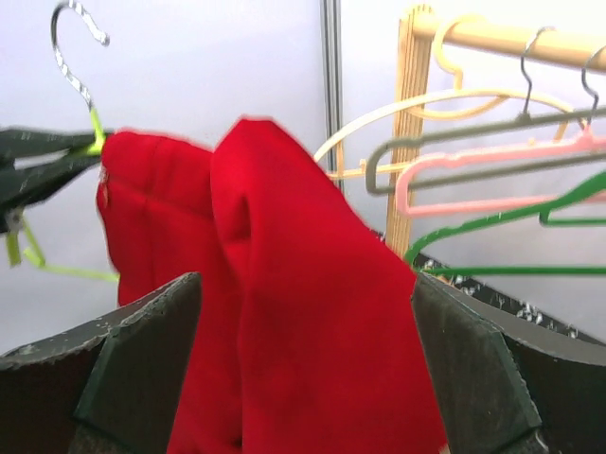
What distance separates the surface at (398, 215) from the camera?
65.8 cm
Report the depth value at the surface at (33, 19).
49.7 cm
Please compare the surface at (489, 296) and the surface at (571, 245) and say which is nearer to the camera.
The surface at (571, 245)
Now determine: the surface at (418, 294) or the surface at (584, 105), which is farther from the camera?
The surface at (584, 105)
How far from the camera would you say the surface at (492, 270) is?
83.2 cm
